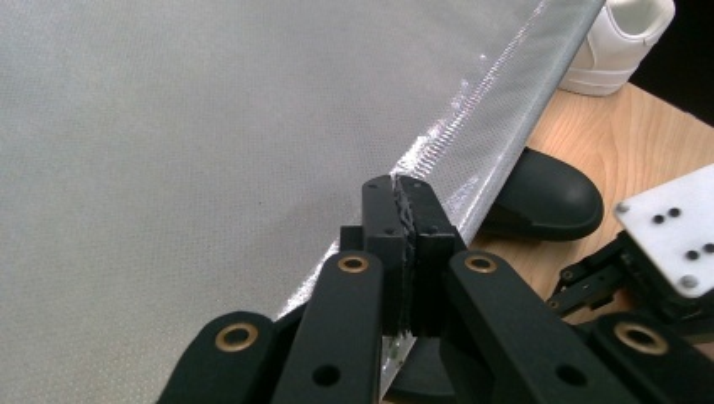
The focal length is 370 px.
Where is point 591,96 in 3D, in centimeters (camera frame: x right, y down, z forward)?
(28.8, -13.0, 44.6)

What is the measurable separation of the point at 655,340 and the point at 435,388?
0.720 ft

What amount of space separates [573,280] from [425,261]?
208 mm

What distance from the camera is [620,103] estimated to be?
1.465 ft

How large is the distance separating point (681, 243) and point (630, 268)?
0.186ft

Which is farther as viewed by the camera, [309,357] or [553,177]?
[553,177]

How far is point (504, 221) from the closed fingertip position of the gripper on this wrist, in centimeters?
21.4

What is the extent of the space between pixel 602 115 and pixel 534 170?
0.189 meters

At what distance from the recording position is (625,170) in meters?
0.395

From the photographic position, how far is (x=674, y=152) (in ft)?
1.372

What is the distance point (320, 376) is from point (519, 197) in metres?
0.293

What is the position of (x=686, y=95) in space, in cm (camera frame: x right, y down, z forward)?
(56.0, -18.3, 61.8)

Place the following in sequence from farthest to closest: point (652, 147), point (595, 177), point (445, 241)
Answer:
point (652, 147) → point (595, 177) → point (445, 241)

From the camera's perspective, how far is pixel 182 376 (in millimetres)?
53

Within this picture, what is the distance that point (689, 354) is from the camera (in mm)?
54

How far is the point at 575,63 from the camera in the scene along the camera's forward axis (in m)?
0.405

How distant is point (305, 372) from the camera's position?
5.1cm

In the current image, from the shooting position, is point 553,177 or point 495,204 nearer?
point 495,204

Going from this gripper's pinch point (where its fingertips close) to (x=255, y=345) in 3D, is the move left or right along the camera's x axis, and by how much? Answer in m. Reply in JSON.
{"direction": "left", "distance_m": 0.026}

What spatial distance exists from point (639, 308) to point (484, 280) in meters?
0.215

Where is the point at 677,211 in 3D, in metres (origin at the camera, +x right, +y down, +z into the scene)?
(0.155, 0.004, 0.175)

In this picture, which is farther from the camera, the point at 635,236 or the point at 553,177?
the point at 553,177

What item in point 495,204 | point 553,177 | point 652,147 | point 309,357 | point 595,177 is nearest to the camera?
point 309,357

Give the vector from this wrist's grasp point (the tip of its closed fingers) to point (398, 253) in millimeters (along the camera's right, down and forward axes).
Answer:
(0, 4, -31)

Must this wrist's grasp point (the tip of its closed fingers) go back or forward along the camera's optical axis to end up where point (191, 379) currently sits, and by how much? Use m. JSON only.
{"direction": "back", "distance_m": 0.062}

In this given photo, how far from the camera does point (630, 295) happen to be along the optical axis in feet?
0.747

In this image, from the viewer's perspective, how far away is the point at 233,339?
0.200ft
